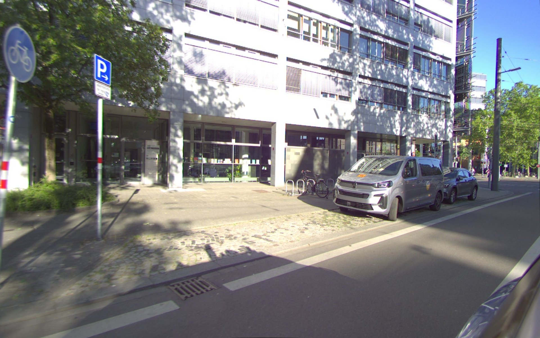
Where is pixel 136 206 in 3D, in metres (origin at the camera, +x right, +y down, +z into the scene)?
(-3.92, 1.18, 8.40)

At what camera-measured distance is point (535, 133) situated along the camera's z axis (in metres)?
60.0

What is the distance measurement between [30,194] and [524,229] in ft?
41.3

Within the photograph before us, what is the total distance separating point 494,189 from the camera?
2039 cm

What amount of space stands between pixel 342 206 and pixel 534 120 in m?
72.3

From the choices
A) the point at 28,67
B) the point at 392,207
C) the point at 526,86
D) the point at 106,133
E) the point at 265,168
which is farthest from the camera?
the point at 526,86

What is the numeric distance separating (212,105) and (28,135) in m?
7.73

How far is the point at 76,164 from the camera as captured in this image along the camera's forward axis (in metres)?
14.6

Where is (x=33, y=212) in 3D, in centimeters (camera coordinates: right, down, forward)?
(-581, 111, 695)

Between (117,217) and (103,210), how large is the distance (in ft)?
3.63

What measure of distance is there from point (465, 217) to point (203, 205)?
8.09 metres

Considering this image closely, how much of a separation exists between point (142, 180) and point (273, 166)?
743 cm

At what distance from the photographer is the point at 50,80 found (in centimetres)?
731

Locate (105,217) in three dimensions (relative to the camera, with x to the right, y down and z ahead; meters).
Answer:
(-3.96, 1.21, 6.85)

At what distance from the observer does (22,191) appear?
7420mm

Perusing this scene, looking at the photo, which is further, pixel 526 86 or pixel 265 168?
pixel 526 86

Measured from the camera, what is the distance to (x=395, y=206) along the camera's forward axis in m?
7.79

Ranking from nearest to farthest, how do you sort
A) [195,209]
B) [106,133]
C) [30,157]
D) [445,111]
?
[195,209], [30,157], [106,133], [445,111]

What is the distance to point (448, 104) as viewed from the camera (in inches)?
992

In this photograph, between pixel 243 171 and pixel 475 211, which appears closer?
pixel 475 211

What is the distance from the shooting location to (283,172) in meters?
16.7

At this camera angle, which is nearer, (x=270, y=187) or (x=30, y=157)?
(x=30, y=157)

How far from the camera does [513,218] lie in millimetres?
8341
